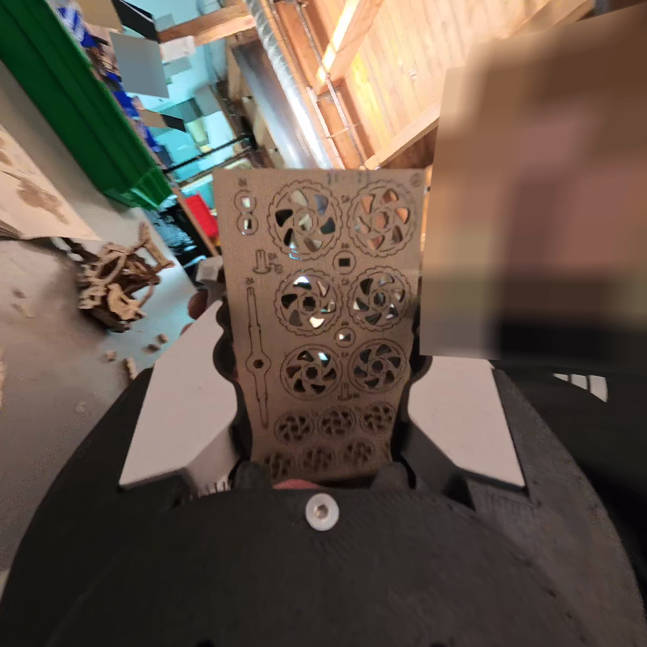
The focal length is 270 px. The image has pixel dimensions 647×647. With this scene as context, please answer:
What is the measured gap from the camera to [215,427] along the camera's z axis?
6.8 cm

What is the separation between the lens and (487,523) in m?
0.05

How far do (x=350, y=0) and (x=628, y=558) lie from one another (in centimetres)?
402.7

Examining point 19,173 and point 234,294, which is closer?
point 234,294

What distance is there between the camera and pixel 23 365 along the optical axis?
0.15 meters

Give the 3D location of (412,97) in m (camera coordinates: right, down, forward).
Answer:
(0.989, -2.495, 3.001)

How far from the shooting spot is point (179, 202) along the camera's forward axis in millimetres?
1660

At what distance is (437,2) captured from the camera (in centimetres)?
234.2

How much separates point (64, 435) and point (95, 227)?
33.1cm

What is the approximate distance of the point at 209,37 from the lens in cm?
355.6

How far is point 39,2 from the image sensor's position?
0.40m

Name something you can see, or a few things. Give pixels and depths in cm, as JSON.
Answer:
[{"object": "half-built wooden model", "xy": [115, 283], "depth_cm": 26.6}]

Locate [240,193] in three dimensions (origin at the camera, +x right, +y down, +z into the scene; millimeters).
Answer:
(-34, -54, 112)

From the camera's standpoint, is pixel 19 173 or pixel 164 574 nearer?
pixel 164 574

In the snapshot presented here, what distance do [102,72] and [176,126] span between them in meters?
0.86

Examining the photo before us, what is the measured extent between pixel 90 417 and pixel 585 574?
0.768 feet

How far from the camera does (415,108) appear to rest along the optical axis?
10.012 ft
